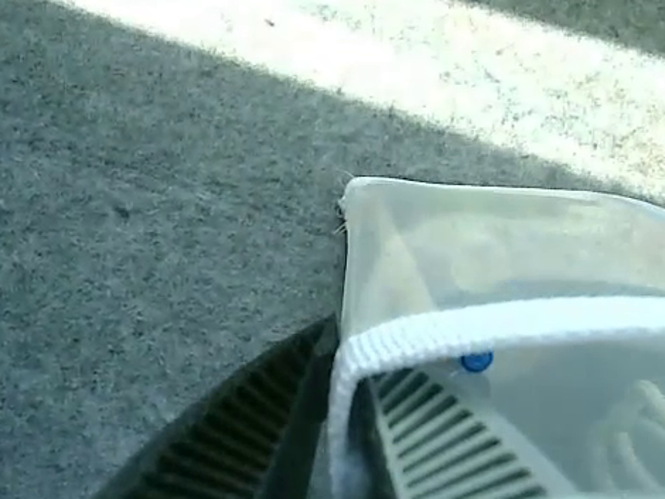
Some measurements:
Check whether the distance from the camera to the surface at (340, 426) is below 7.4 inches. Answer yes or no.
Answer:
yes
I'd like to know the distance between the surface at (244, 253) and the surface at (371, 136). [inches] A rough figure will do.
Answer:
roughly 3 inches
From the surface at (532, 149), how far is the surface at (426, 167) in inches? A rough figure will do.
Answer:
That's roughly 2 inches.
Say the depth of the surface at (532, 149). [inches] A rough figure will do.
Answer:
About 12 inches.
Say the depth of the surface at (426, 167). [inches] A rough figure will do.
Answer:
Around 12 inches.
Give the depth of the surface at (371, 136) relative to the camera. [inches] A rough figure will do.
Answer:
It's 12 inches away.
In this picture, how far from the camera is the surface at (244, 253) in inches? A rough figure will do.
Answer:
Estimated at 11 inches.
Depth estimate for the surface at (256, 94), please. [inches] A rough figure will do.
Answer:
12 inches from the camera.
